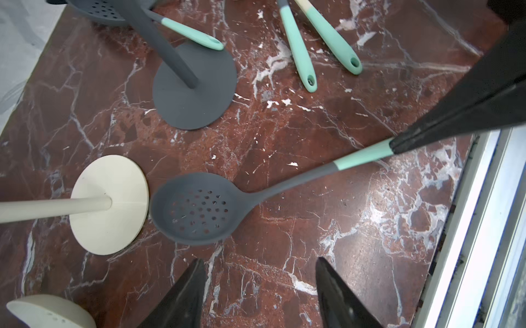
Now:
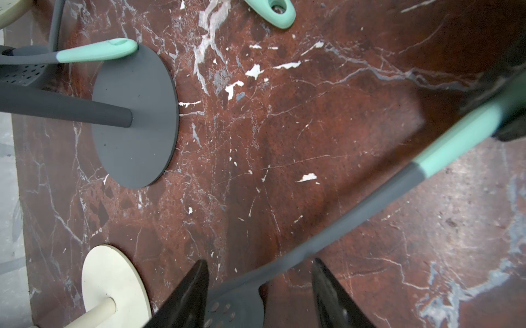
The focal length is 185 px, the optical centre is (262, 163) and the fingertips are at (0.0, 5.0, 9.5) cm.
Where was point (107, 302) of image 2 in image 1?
[103, 199]
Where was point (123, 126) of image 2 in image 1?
[188, 85]
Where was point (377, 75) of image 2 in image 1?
[338, 133]
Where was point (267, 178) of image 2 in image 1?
[272, 156]
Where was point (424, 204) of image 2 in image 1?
[338, 193]
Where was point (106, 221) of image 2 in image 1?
[132, 140]
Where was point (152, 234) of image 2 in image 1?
[174, 162]
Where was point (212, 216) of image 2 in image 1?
[228, 165]
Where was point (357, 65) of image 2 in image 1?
[333, 124]
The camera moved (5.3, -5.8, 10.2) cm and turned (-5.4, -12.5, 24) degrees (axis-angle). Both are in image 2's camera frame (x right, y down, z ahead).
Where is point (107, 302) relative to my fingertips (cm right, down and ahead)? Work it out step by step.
Same point in image 1: (103, 199)
Lens distortion: small
Without the rotation = (103, 199) rotated by (5.4, 12.5, -24) degrees = (184, 223)
Disparity in y = 223 - 302 = -79 px
Pixels from centre = 223 - 163 = 60 px
Depth = (focal length · move down - pixels from centre · move ahead) / disparity = (185 · (-5.8) - 60 · 10.2) / (-79) = (-1073 - 612) / (-79) = -1685 / (-79) = 21.3 cm
Right of the camera ≈ -18.0 cm
Down from the camera ≈ 15.2 cm
Offset = (right, down, depth) - fingertips = (-18.0, 15.2, 21.3) - (0.0, 5.0, 9.5) = (-18.0, 10.2, 11.8) cm
If I closed now, would that point be between the fingertips? no
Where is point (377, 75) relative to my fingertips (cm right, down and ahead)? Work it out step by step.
Same point in image 1: (338, 133)
Lens distortion: small, but non-square pixels can throw off triangulation
Depth by eye ≈ 10.8 cm
Right of the camera ≈ 6.7 cm
Down from the camera ≈ -4.8 cm
Offset = (right, down, depth) - fingertips = (6.7, -4.8, 10.8) - (0.0, 5.0, 9.5) = (6.7, -9.8, 1.3) cm
If I closed now, would that point be between the fingertips? no
